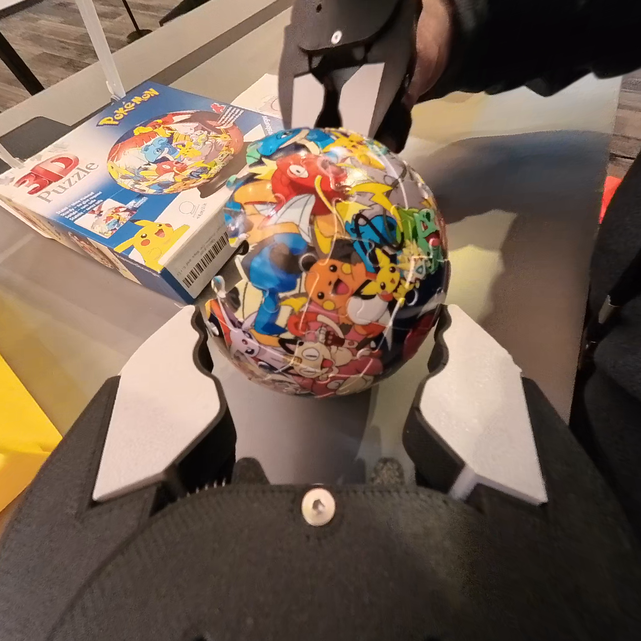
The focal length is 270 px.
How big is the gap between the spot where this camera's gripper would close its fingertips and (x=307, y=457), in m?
0.10

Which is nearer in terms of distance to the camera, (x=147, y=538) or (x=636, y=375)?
(x=147, y=538)

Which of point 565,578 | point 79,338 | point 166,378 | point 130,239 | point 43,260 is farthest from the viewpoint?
point 43,260

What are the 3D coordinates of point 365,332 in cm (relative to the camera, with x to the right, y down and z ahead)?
(1.6, 0.4, 9.6)

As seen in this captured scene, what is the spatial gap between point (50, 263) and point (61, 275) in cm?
2.2

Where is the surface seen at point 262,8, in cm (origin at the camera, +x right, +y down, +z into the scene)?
(-11.5, -62.3, 53.7)

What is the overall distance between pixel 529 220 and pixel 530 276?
0.215 feet

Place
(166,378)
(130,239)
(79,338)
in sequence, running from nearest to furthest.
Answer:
(166,378) → (130,239) → (79,338)

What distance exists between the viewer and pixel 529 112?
324mm

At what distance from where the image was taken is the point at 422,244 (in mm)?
98

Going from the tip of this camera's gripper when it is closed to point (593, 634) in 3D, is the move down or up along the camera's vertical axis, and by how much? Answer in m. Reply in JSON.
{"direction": "down", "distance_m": 0.056}

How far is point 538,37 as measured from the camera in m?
0.19

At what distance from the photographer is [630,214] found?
15.7cm

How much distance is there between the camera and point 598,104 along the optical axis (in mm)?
324

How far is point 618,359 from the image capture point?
0.480ft

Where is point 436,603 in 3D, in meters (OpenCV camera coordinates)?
(0.017, 0.041, 0.039)

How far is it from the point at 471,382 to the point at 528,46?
27.1cm

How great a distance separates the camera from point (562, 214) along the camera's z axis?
0.25 m

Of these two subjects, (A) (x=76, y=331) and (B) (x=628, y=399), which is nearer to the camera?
(B) (x=628, y=399)

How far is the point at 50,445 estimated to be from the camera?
0.535ft

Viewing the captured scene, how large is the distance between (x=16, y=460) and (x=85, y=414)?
12.2 centimetres

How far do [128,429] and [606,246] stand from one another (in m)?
0.26

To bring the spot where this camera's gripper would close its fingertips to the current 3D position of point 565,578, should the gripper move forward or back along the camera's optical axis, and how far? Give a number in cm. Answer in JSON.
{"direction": "back", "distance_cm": 9.9}

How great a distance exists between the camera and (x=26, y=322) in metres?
0.23

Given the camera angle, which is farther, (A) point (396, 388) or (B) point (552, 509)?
(A) point (396, 388)

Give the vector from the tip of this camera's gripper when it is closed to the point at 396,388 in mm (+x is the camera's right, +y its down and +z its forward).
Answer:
(52, 57, 42)

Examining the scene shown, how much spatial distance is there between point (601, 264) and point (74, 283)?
16.10 inches
